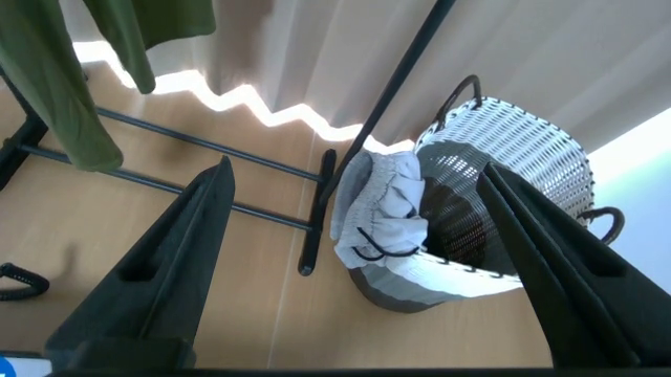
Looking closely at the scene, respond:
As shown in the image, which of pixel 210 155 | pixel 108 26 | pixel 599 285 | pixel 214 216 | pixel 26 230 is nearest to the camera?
pixel 599 285

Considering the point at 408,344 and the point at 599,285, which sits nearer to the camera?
the point at 599,285

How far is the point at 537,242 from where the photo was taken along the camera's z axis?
136 millimetres

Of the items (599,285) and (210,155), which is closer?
(599,285)

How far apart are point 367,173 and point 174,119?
72.0cm

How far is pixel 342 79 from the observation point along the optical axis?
0.91 meters

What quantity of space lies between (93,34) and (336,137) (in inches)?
28.00

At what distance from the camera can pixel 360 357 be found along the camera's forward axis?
835 mm

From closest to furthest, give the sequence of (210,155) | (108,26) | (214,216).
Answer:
1. (214,216)
2. (108,26)
3. (210,155)

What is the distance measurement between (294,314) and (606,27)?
3.097ft

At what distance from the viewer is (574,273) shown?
0.12 meters

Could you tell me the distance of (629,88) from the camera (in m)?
0.82

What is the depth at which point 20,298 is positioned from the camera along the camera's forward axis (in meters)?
0.68

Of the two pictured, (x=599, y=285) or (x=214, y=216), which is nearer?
(x=599, y=285)

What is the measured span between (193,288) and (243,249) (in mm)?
768

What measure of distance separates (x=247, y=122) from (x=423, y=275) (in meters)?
0.71

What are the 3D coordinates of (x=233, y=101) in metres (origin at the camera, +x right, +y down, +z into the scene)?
(-0.311, -0.275, 1.033)

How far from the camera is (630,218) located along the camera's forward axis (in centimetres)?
88.5

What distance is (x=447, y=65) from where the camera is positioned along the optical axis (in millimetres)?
840

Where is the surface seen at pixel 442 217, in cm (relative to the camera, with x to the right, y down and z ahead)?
(31.7, 7.7, 100.5)

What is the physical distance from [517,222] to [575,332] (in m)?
0.05

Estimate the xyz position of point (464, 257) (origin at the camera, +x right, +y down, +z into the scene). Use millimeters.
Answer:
(361, 184, 949)

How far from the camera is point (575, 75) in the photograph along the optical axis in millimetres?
820
